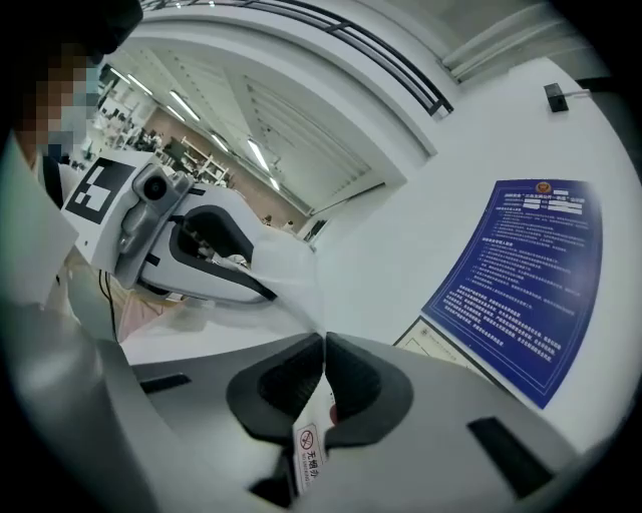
> Range to the spot at pixel [352, 322]?
About 1.6 ft from the camera.
> Which object has the greater depth, the spot at pixel [336, 184] or the spot at pixel [376, 282]?
The spot at pixel [336, 184], it's more distant.
> Give the depth of the spot at pixel [211, 168] relative to the camera.
It's roughly 15.1 ft from the lens.
> Tell me the distance between the spot at pixel [270, 189] and the spot at pixel [336, 184].
roughly 13.3 ft
> What's the camera's distance to the spot at pixel [335, 185]?
About 8.1 ft.
> Give the range difference of the spot at pixel [270, 189] relative to the spot at pixel [437, 260].
16.5 ft, approximately.
